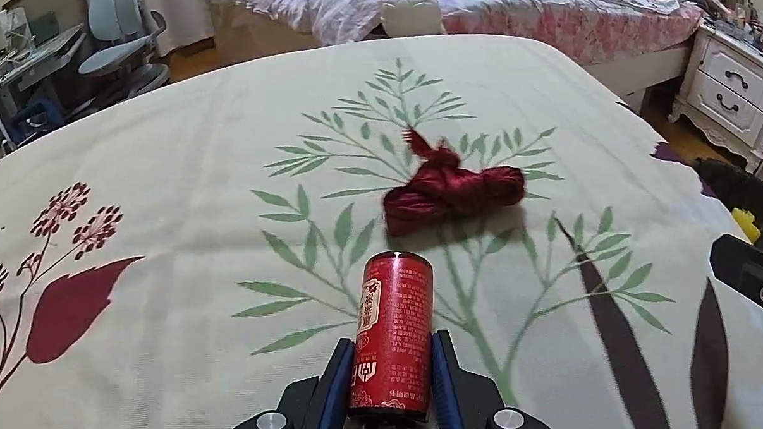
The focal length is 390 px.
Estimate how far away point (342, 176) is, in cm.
19.5
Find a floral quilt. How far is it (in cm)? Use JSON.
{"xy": [599, 8], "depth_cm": 75.0}
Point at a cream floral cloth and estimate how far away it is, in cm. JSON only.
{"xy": [139, 276], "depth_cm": 15.6}
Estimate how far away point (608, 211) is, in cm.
17.6
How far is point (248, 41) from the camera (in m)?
1.282
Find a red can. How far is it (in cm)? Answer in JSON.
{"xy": [395, 302], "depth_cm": 11.3}
